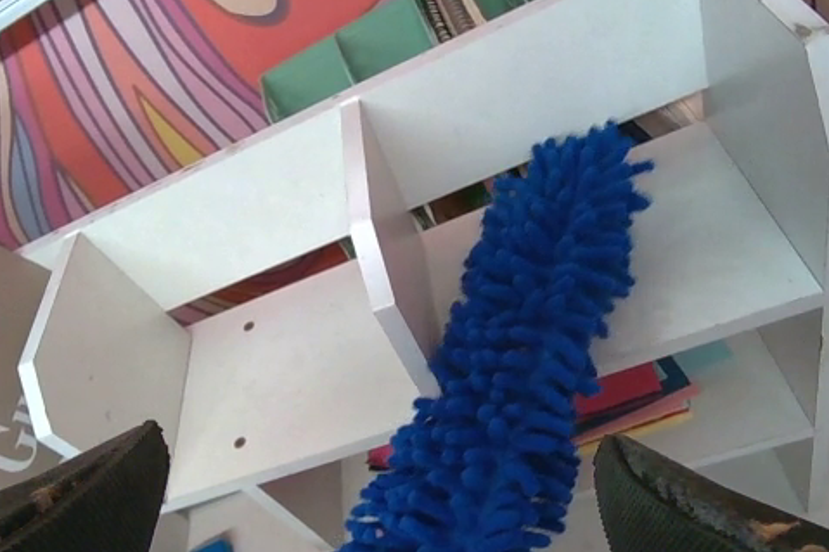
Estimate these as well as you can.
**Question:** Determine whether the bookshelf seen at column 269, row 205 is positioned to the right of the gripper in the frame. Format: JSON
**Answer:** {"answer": false}

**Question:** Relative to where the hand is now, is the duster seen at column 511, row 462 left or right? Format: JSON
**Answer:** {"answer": "right"}

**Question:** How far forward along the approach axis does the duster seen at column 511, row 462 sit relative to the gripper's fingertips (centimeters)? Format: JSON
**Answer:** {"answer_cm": 6.4}

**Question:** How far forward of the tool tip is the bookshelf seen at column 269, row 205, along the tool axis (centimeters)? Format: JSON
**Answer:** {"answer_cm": 25.6}

